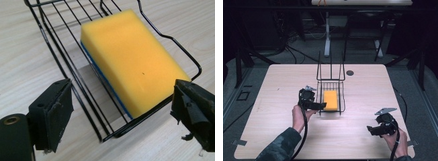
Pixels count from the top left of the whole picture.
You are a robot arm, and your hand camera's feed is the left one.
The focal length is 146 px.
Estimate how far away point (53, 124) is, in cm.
7.1
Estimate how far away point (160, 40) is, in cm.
26.2
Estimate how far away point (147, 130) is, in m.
0.189
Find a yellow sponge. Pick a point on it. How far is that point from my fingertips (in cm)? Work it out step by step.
Where the fingertips would meet: pixel (121, 90), depth ≈ 11.4 cm
Yellow sponge: pixel (131, 60), depth ≈ 14.7 cm
Forward = object depth - fingertip depth = 14.7 - 11.4 = 3.3 cm
Right of the fingertips ≈ 1.3 cm
Down from the fingertips ≈ -2.7 cm
Straight-line distance = sqrt(forward^2 + right^2 + down^2) = sqrt(3.3^2 + 1.3^2 + (-2.7)^2) = 4.5 cm
